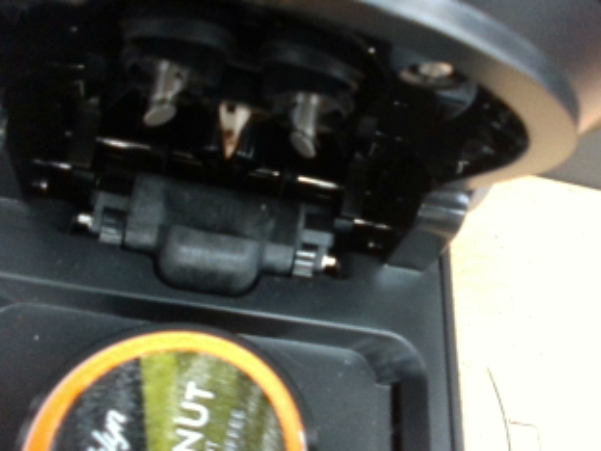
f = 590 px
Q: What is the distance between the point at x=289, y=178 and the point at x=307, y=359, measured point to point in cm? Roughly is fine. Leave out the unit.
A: 4
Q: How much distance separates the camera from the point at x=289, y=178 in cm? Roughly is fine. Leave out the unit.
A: 15
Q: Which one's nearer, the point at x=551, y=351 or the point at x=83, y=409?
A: point at x=83, y=409
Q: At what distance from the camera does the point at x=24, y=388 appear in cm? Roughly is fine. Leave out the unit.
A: 12
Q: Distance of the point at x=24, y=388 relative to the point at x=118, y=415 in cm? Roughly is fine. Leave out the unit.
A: 3
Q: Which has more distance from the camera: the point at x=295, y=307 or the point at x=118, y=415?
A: point at x=295, y=307
